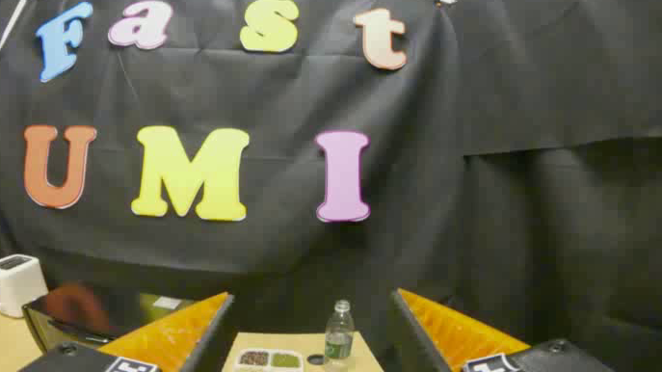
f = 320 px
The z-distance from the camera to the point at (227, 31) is 34.5 inches.
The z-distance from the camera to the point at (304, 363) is 25.1 inches.
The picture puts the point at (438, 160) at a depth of 39.6 inches.
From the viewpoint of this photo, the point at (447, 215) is 39.5 inches away.
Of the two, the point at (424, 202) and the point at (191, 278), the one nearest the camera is the point at (191, 278).
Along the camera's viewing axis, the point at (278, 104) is 36.1 inches out.
